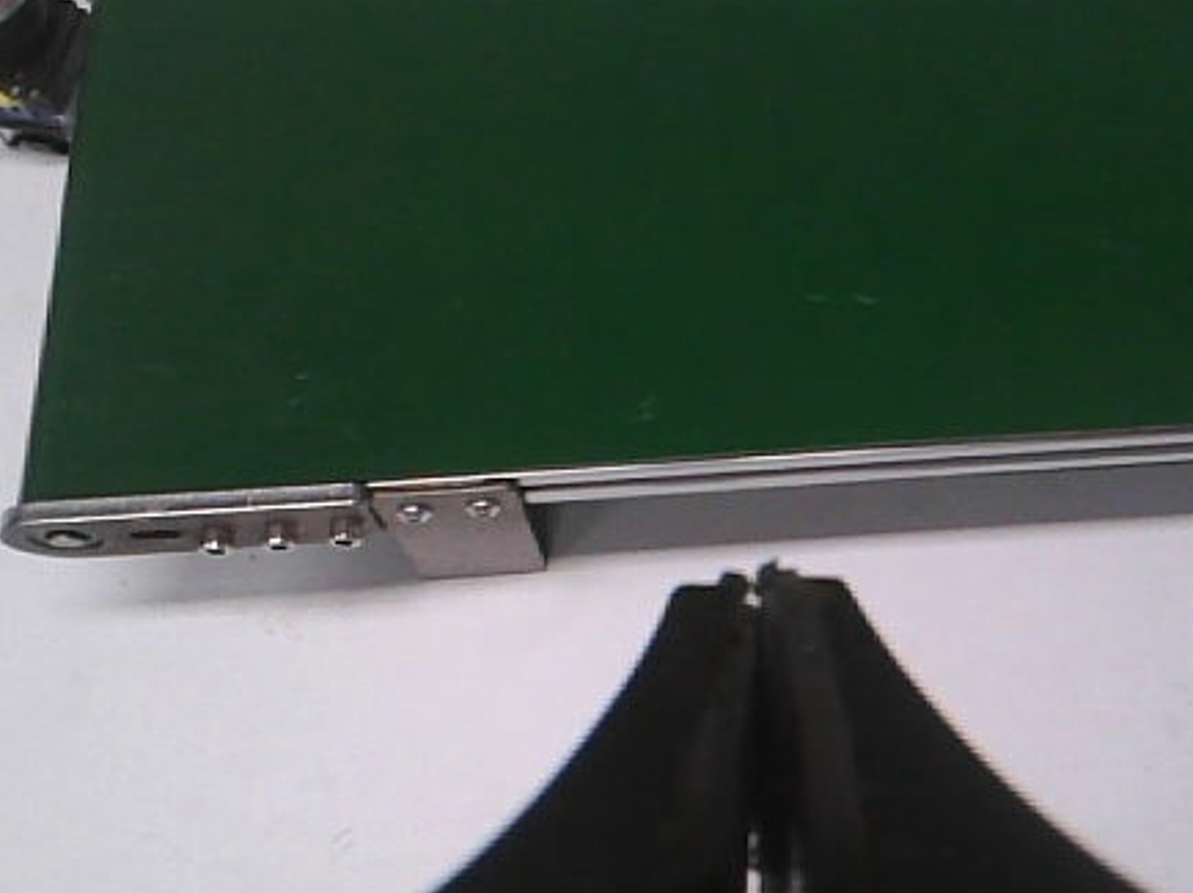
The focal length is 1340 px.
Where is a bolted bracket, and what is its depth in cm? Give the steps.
Location: (457, 531)
Edge pixels: (386, 528), (534, 528)
Apparent size = 534 - 386 = 148 px
Real size ≈ 3.5 cm
Depth = focal length × real size / apparent size = 1340 × 3.5 / 148 = 31.7 cm
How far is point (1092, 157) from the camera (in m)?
0.35
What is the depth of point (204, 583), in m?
0.36
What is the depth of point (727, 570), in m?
0.37
